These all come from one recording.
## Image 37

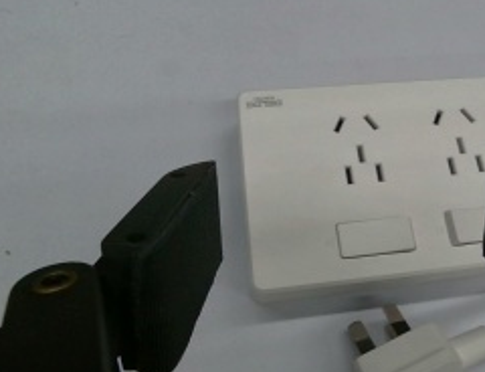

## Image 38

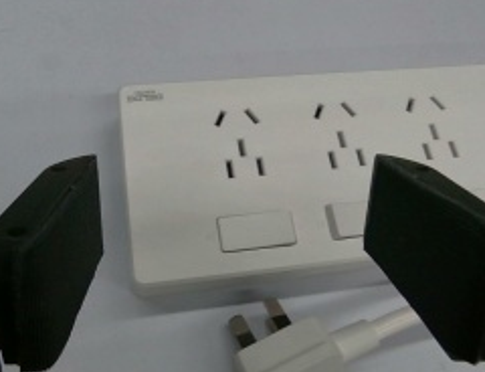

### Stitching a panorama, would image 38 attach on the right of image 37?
yes

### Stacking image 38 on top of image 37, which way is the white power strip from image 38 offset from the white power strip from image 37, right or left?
left

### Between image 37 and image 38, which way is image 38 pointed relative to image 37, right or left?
right

